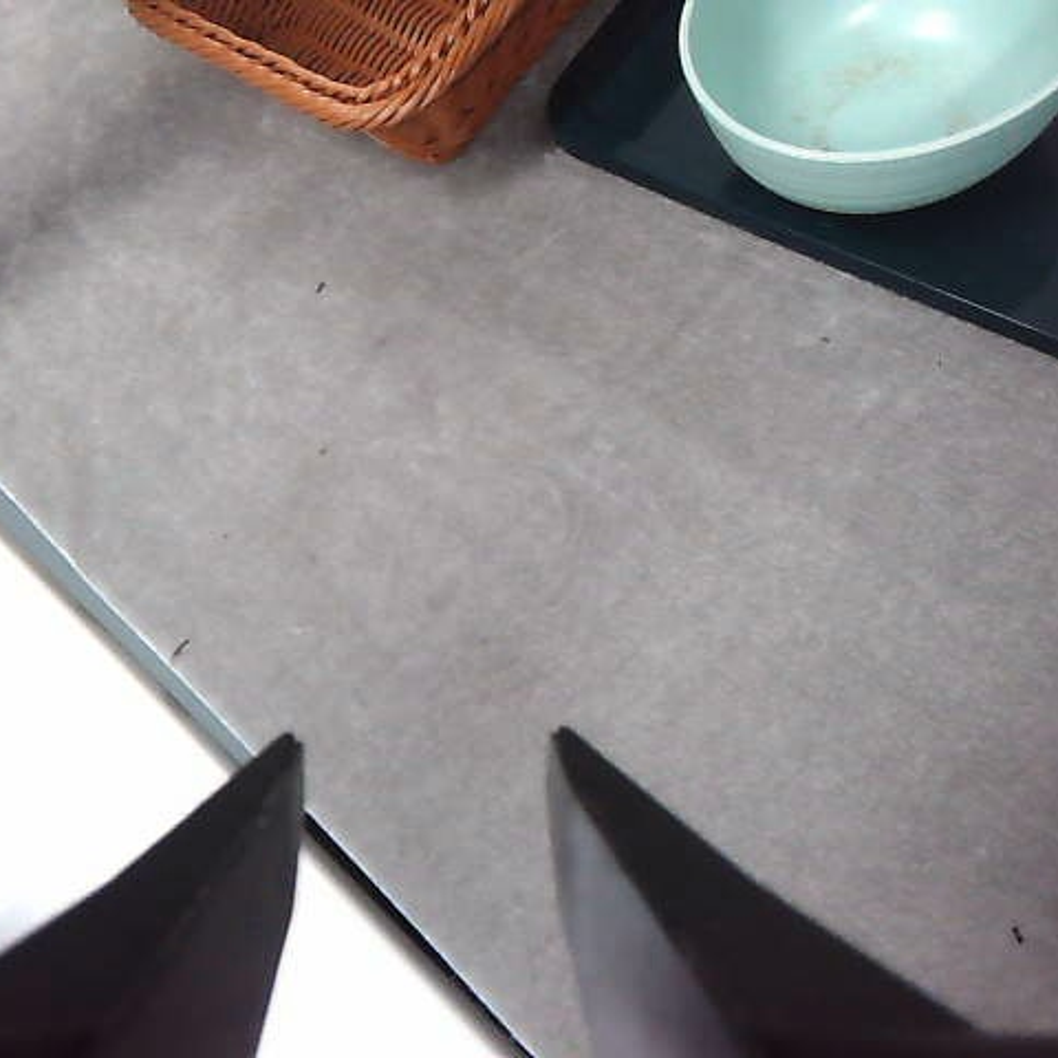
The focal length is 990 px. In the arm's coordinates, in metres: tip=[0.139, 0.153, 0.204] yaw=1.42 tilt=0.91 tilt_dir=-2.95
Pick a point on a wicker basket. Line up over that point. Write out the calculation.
Wicker basket: pixel (411, 71)
Going straight down, the gripper lands at: (684, 911)
Error right in the image ≈ -0.051 m
Error up in the image ≈ 0.267 m
Image right, in the arm's axes = (cos(yaw), sin(yaw)) = (cos(1.42), sin(1.42)) = (0.150, 0.989)
Image up, in the arm's axes = (-sin(yaw), cos(yaw)) = (-0.989, 0.150)
Move = error right × image right + error up × image up = -0.051 × (0.150, 0.989) + 0.267 × (-0.989, 0.150) = (-0.272, -0.010) m
Goal = tip + move = (0.139, 0.153) + (-0.272, -0.010) = (-0.133, 0.143) m
Length of the move = √((-0.272)² + (-0.010)²) = 0.272 m
Lined up to begin with (within 0.02 m)? 0.272 ≥ 0.02, so no
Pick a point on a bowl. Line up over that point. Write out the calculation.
Bowl: pixel (851, 104)
Going straight down, the gripper lands at: (684, 911)
Error right in the image ≈ 0.089 m
Error up in the image ≈ 0.260 m
Image right, in the arm's axes = (cos(yaw), sin(yaw)) = (cos(1.42), sin(1.42)) = (0.150, 0.989)
Image up, in the arm's axes = (-sin(yaw), cos(yaw)) = (-0.989, 0.150)
Move = error right × image right + error up × image up = 0.089 × (0.150, 0.989) + 0.260 × (-0.989, 0.150) = (-0.244, 0.127) m
Goal = tip + move = (0.139, 0.153) + (-0.244, 0.127) = (-0.105, 0.280) m
Length of the move = √((-0.244)² + 0.127²) = 0.275 m
Lined up to begin with (within 0.02 m)? 0.275 ≥ 0.02, so no
